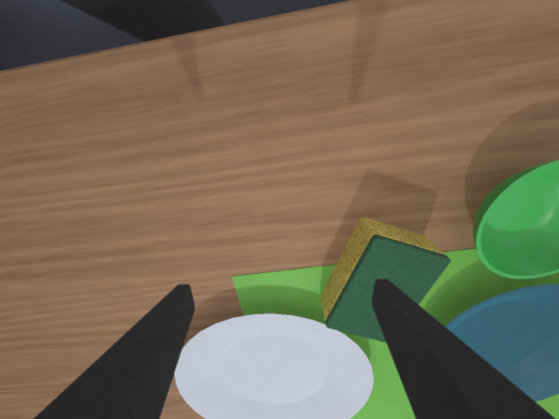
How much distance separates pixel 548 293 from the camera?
0.206 m

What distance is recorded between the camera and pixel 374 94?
0.160 meters

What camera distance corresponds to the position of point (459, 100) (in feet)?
0.526

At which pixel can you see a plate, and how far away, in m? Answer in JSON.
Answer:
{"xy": [273, 370], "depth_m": 0.273}

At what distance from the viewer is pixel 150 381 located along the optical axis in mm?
79

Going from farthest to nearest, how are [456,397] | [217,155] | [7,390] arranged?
1. [7,390]
2. [217,155]
3. [456,397]

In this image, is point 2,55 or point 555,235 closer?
point 555,235

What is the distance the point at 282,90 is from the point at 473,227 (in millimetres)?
175

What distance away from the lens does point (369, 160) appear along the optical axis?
178mm

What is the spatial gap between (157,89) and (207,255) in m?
0.140

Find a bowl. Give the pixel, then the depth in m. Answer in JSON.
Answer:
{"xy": [521, 224], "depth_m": 0.191}

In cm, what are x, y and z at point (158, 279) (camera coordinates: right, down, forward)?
(-12.1, 7.0, 22.9)

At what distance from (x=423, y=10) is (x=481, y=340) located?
0.308m

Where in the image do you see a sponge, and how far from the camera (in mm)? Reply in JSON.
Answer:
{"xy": [371, 263], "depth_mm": 170}

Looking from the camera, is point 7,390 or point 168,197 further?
point 7,390

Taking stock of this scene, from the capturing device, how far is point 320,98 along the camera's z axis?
0.531 ft

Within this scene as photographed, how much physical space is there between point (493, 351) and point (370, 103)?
299mm

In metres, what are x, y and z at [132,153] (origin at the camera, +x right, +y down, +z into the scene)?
(-0.115, -0.044, 0.180)

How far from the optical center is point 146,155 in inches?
7.12

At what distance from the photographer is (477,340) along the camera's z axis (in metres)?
0.245
